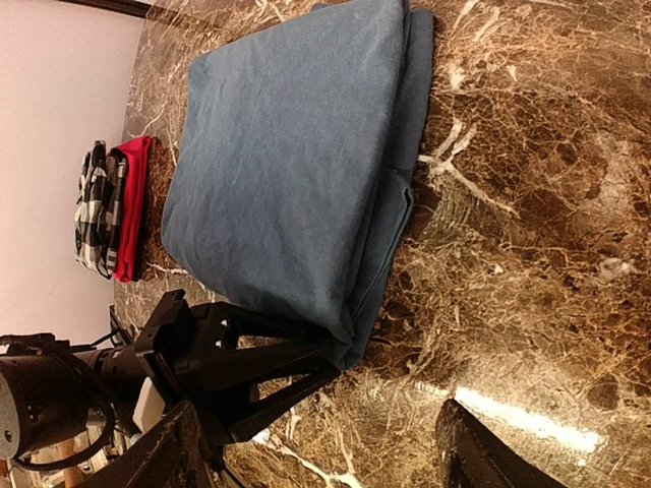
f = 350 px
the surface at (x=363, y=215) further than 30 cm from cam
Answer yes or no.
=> No.
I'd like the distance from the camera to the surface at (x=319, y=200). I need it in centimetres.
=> About 18.8 cm.
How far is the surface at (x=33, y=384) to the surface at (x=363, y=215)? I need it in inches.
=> About 7.7 in.
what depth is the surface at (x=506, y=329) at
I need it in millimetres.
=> About 144 mm.
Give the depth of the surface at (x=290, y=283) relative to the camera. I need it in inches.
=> About 8.0 in.
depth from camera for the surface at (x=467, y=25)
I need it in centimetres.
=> About 14.9 cm.
